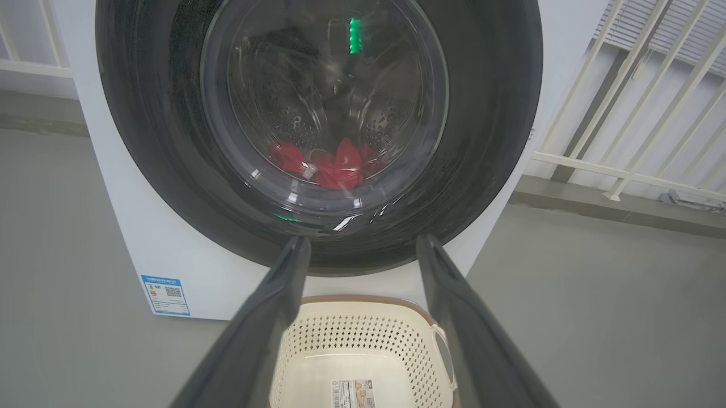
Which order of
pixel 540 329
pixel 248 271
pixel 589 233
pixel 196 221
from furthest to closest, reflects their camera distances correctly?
pixel 589 233 > pixel 540 329 > pixel 248 271 > pixel 196 221

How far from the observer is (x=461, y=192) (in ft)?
1.186

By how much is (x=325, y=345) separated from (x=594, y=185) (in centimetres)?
165.6

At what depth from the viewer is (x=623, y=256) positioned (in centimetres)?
102.4

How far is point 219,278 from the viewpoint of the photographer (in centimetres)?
47.3

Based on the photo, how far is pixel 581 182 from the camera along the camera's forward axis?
147.4 cm

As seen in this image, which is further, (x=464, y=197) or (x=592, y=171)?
(x=592, y=171)

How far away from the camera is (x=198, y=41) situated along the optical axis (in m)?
0.290

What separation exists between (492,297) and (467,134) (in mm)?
585

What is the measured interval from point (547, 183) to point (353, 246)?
1411 millimetres

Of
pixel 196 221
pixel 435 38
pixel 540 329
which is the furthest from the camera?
pixel 540 329

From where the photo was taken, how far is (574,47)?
32.2 cm

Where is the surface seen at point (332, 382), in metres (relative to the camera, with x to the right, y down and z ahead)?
(-0.054, 0.336, 0.495)

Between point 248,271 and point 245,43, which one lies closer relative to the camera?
point 245,43

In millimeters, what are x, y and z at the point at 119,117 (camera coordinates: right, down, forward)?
(-265, -87, 292)

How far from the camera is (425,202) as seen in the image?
1.237 feet

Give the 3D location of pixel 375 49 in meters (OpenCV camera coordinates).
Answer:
(0.016, -0.184, 0.341)

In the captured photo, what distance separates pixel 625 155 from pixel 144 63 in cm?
186.3

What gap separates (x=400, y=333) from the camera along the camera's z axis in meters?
0.542

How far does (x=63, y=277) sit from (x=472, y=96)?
86.1cm

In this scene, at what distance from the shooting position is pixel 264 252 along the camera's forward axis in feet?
1.313

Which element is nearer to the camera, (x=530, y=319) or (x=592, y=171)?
(x=530, y=319)
